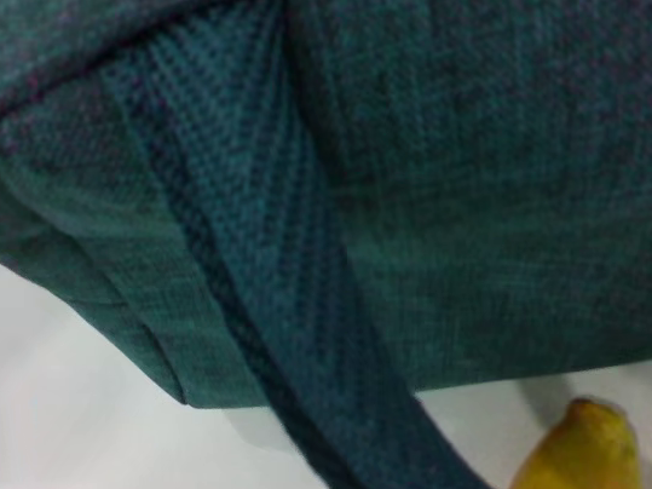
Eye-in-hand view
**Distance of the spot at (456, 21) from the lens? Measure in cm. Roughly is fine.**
8

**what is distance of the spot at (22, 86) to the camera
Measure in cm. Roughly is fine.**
8

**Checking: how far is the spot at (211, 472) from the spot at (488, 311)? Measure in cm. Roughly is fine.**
12

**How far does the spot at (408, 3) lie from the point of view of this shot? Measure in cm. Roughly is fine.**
8

